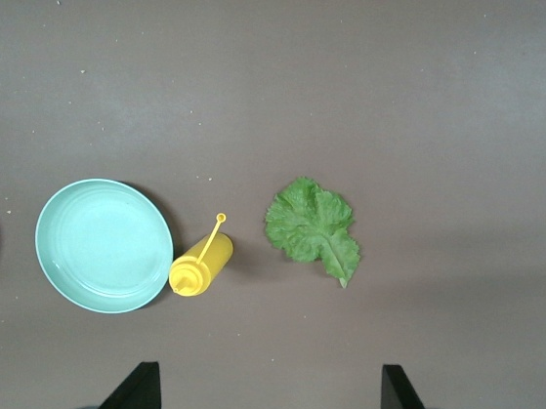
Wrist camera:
If the yellow squeeze bottle located at x=193, y=270 and the lettuce leaf located at x=309, y=219 traded places in a tray, with the lettuce leaf located at x=309, y=219 moving to where the yellow squeeze bottle located at x=193, y=270 is, which way in the image would the lettuce leaf located at x=309, y=219 move, right or left?
Answer:
Left
To push the yellow squeeze bottle located at x=193, y=270 toward the lettuce leaf located at x=309, y=219, which side of the yellow squeeze bottle located at x=193, y=270 does my hand go on, left or right, from the camera's view?
Answer:
Left
Drag the mint green plate located at x=105, y=243 horizontally toward the nearest side edge of the frame. Which of its sides is at the back, left or right?
Answer:
Right
